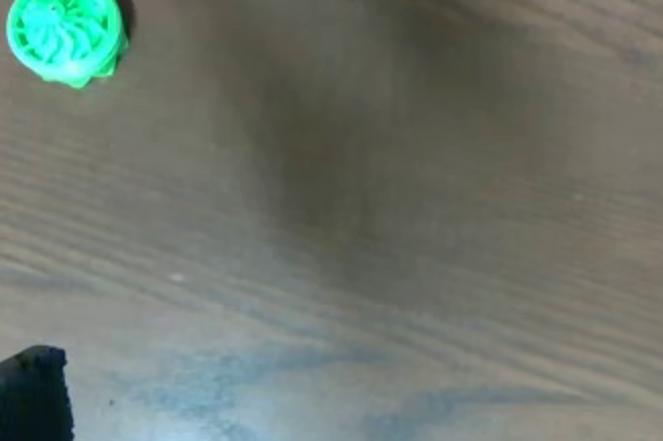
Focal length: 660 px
Would nudging the camera leftward bring the green round toy closer to the middle of the view?
yes
If this photo were flipped top-to-bottom, on which side of centre would the green round toy be: left or right?
left
